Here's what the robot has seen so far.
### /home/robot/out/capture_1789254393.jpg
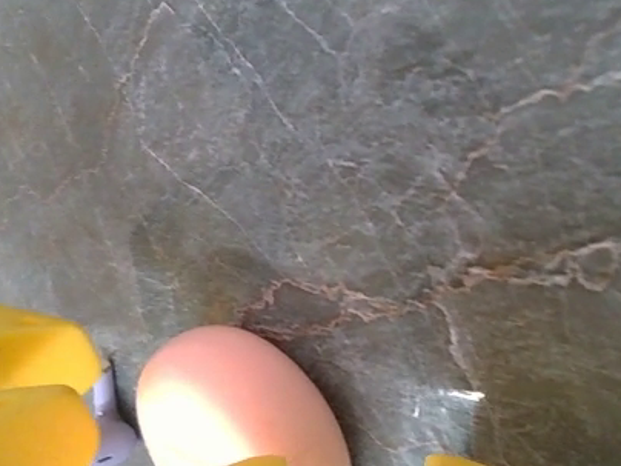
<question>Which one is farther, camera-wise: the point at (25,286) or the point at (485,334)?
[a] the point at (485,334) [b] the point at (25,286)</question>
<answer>b</answer>
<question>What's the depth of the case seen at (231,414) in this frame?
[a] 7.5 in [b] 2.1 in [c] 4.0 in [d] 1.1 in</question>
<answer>c</answer>
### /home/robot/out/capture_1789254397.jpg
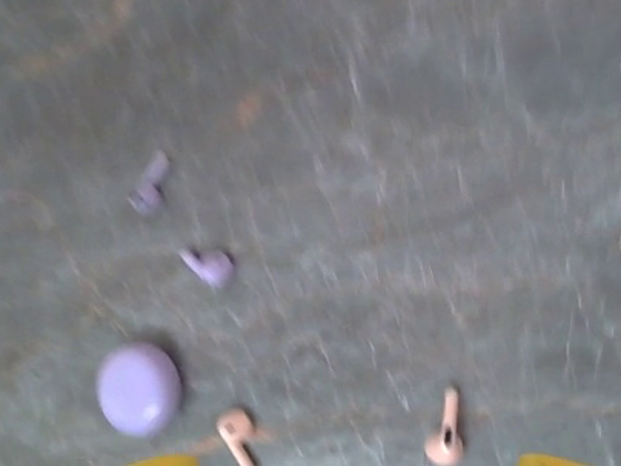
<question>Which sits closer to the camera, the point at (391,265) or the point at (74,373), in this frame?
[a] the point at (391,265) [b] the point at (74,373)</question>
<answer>a</answer>
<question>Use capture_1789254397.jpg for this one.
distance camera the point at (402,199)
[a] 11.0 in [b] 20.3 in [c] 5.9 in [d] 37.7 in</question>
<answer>a</answer>
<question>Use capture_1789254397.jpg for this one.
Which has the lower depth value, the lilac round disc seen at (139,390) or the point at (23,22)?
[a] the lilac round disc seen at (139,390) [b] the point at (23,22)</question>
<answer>a</answer>
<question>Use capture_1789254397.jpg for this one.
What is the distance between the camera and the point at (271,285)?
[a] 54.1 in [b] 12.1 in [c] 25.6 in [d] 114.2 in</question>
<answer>b</answer>
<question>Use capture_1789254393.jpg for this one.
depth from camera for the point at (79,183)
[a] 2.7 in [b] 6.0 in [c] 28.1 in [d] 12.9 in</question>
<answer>b</answer>
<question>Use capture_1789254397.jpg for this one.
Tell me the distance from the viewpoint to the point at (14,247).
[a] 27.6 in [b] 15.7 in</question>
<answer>b</answer>
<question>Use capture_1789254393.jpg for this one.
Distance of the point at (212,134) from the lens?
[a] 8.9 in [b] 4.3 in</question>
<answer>b</answer>
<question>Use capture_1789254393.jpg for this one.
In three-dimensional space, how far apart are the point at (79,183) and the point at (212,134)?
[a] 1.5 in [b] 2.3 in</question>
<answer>b</answer>
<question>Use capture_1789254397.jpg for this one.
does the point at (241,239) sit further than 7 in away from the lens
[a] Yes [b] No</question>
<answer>a</answer>
